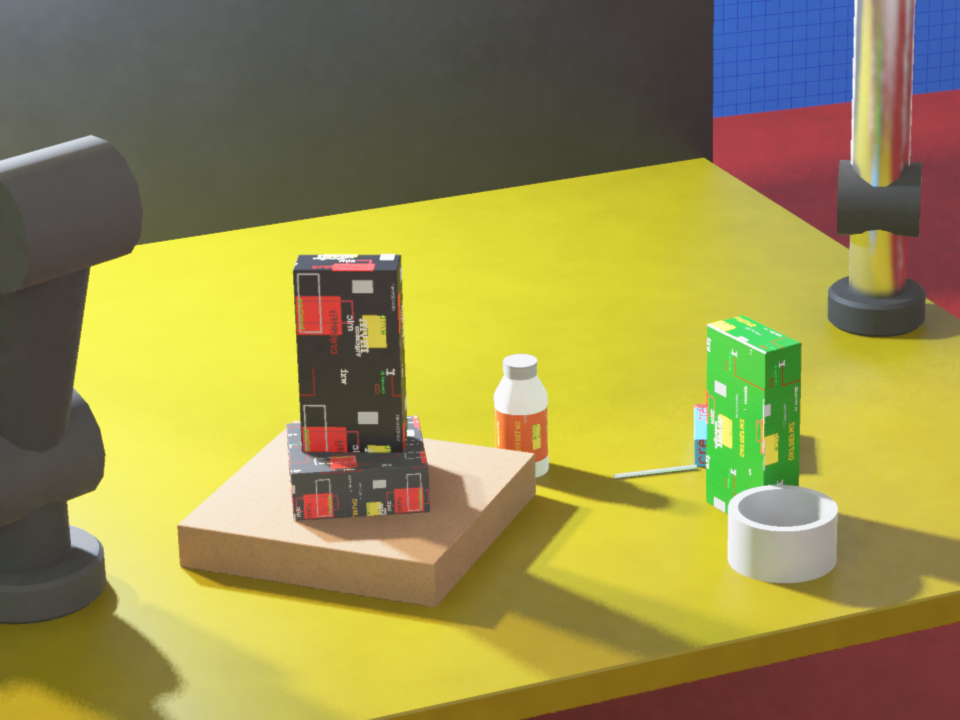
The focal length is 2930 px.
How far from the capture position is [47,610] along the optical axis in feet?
7.883

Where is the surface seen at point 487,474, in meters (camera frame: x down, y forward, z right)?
(0.100, 2.563, 0.007)

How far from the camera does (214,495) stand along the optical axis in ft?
8.321

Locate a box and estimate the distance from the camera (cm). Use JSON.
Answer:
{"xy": [363, 545], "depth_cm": 243.7}

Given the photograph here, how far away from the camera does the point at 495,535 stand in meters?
2.531

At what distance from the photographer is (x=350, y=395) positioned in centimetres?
248.5

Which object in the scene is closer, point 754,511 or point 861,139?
point 754,511

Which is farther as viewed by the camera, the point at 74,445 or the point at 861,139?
the point at 861,139

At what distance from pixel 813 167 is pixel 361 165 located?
215.0 cm

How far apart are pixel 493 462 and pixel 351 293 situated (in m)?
0.233

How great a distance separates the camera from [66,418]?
238.3 centimetres

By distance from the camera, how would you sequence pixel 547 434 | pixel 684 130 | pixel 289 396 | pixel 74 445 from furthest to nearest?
pixel 684 130
pixel 289 396
pixel 547 434
pixel 74 445

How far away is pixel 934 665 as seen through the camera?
3565 mm

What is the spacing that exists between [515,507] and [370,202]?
33.33 inches

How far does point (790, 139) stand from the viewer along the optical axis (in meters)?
5.493

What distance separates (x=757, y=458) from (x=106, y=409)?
2.212ft

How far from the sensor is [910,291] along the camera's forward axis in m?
2.966

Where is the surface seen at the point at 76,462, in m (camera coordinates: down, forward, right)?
(0.084, 2.398, -0.330)
